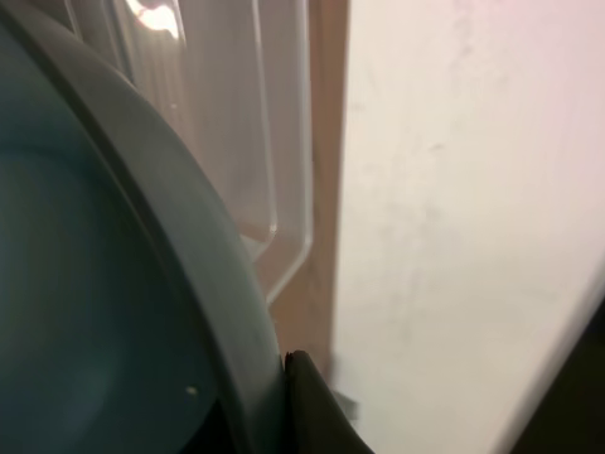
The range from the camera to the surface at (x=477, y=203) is 22.1 in.
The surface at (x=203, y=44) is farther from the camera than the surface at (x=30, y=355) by 5.5 in.
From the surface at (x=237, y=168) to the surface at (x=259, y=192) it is 1.0 in.
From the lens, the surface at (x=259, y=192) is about 13.4 in away.
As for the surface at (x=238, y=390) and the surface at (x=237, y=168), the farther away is the surface at (x=237, y=168).
